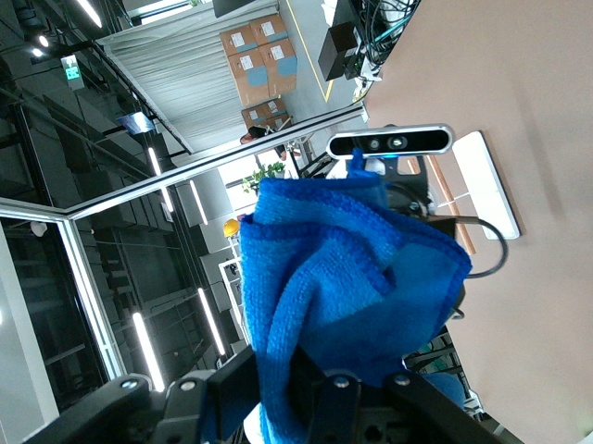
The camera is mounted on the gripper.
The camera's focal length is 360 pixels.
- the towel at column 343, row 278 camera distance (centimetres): 12.2
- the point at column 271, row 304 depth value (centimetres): 12.7
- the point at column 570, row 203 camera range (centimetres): 57.7
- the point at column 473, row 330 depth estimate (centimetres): 105.8
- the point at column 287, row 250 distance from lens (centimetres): 12.4
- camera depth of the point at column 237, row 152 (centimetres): 139.2
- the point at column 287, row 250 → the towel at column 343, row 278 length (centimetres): 2.1
